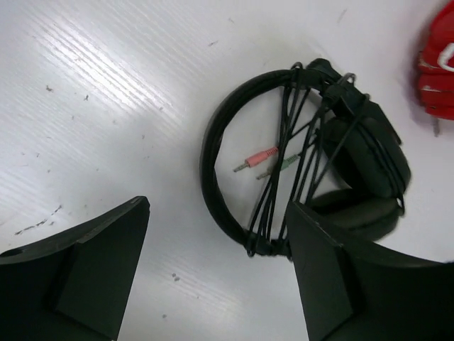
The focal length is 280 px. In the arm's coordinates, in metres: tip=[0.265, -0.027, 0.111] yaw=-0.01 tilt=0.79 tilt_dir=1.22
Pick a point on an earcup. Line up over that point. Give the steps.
Earcup: at (369, 217)
Spot straight below the gripper: (183, 175)
Offset right in the picture ~ 0.138 m
Offset up in the picture ~ -0.029 m
Picture right, in the arm's axes = (cos(yaw), sin(yaw)) = (cos(-0.01), sin(-0.01)) = (1.000, -0.010)
Picture up, in the arm's axes = (-sin(yaw), cos(yaw)) = (0.010, 1.000)
Move = offset right * picture right + offset up * picture up = 0.138 * (1.000, -0.010) + (-0.029) * (0.010, 1.000) = (0.138, -0.030) m
Goal = tip + move = (0.265, -0.027) + (0.138, -0.030) = (0.403, -0.057) m
Length of the move = sqrt(0.138**2 + (-0.030)**2) = 0.141 m
Lined up already (within 0.02 m)? 0.141 >= 0.02, so no
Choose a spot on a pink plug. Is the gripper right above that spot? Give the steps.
Pink plug: at (260, 156)
Spot straight below the gripper: (183, 175)
Offset right in the picture ~ 0.071 m
Offset up in the picture ~ 0.016 m
Picture right, in the arm's axes = (cos(yaw), sin(yaw)) = (cos(-0.01), sin(-0.01)) = (1.000, -0.010)
Picture up, in the arm's axes = (-sin(yaw), cos(yaw)) = (0.010, 1.000)
Move = offset right * picture right + offset up * picture up = 0.071 * (1.000, -0.010) + 0.016 * (0.010, 1.000) = (0.071, 0.015) m
Goal = tip + move = (0.265, -0.027) + (0.071, 0.015) = (0.336, -0.012) m
Length of the move = sqrt(0.071**2 + 0.015**2) = 0.073 m
Lined up (within 0.02 m)? 0.073 >= 0.02, so no
